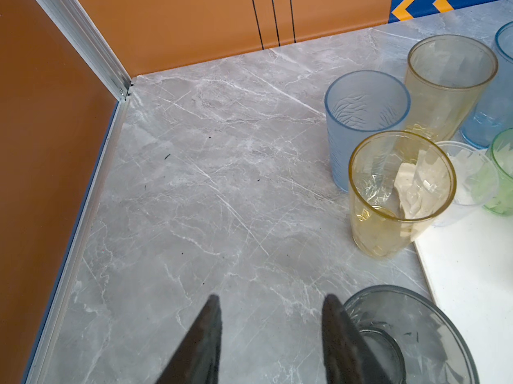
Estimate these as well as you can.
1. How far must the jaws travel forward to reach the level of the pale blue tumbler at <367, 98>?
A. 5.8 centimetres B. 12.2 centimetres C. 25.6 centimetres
C
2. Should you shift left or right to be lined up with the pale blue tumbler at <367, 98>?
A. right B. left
A
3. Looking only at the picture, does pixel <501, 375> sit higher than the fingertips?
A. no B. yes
A
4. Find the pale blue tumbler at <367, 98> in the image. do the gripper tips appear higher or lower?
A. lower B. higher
A
